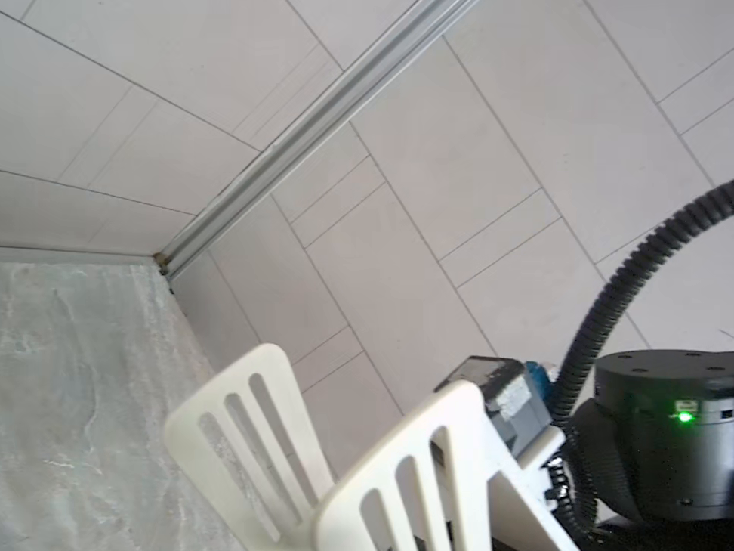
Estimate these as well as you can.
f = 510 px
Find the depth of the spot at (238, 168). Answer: Roughly 660 mm.
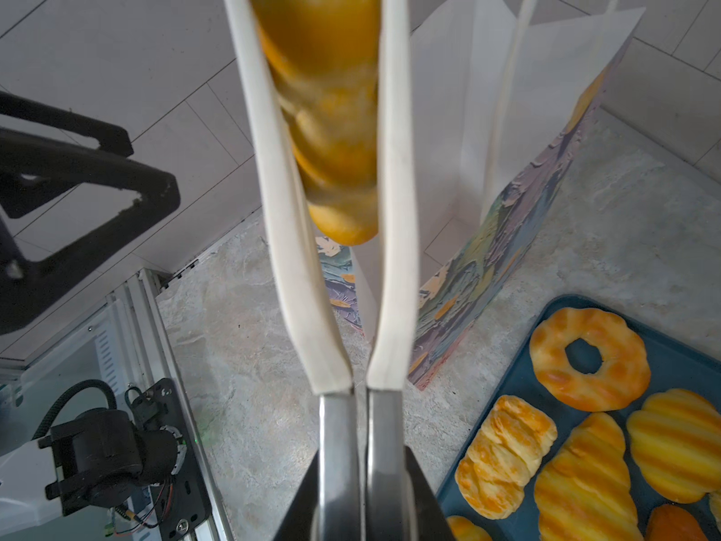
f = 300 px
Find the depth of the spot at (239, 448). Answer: Roughly 400 mm.
